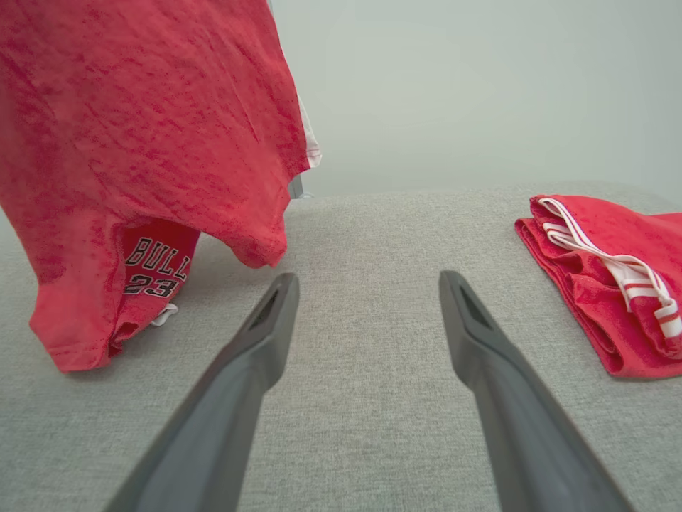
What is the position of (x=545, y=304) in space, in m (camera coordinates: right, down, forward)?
(0.146, 0.034, 0.243)

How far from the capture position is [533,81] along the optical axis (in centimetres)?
59.7

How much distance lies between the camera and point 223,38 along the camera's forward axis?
202 millimetres

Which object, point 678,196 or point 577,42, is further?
point 678,196

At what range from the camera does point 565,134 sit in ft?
2.115

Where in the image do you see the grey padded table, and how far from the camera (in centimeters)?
(361, 397), 20.0 centimeters

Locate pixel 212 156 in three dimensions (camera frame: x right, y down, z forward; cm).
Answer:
(-7.8, -6.0, 21.6)

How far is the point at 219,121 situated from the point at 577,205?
11.36 inches

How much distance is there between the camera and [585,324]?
0.727ft

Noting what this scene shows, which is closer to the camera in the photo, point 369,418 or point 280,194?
point 369,418

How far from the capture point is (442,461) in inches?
6.70

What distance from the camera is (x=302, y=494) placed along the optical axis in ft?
0.544

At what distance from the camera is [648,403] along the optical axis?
0.594 feet

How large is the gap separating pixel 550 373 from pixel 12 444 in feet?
1.026

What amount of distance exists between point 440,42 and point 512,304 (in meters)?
0.513

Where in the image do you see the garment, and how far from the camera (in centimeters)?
(128, 141), 18.9 centimeters

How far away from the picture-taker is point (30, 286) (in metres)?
0.319

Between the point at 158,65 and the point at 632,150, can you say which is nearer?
the point at 158,65

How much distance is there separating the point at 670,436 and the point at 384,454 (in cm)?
14.7
